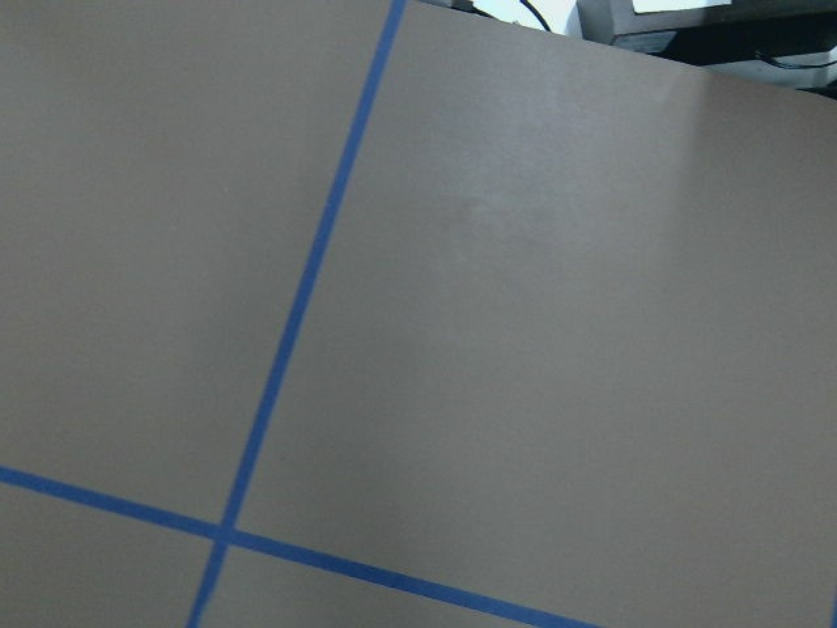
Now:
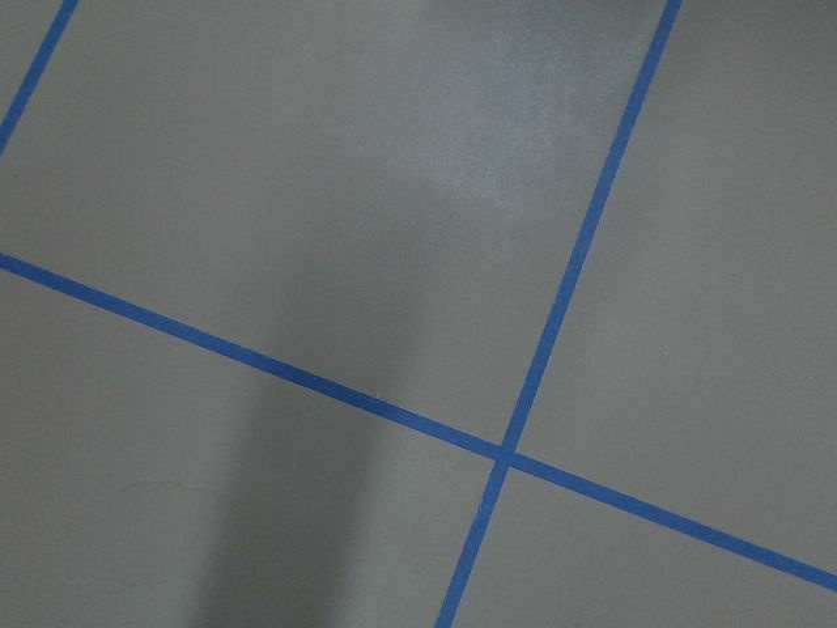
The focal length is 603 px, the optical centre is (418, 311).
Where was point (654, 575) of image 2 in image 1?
out of view
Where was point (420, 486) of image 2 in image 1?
out of view
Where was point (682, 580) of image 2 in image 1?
out of view
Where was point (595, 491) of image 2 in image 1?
out of view
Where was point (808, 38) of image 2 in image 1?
out of view
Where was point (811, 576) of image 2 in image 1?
out of view
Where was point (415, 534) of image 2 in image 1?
out of view
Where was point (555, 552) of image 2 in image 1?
out of view
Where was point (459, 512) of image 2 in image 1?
out of view
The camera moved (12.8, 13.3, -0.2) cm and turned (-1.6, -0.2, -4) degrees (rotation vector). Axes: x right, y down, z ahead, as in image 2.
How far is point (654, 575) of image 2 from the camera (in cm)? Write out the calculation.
In image 1: out of view, so can't triangulate
Depth ≈ 39.9 cm
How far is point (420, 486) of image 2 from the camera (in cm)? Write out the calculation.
In image 1: out of view, so can't triangulate
Depth ≈ 40.0 cm
